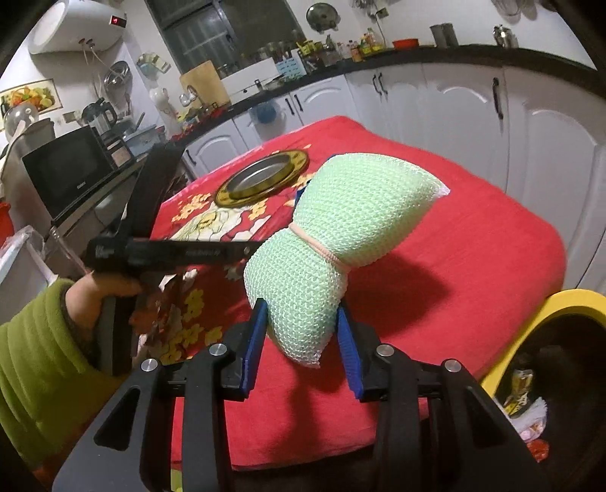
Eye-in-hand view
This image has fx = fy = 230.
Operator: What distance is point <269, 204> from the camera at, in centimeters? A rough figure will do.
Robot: Around 34 centimeters.
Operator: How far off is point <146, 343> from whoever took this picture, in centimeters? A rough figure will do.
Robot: Estimated at 20 centimeters.
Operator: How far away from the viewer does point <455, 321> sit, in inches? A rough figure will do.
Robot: About 5 inches.
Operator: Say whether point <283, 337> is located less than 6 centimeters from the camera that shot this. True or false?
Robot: False
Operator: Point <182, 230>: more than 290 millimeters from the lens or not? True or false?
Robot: True
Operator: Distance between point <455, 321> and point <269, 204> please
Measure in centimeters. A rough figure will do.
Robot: 28 centimeters or so.
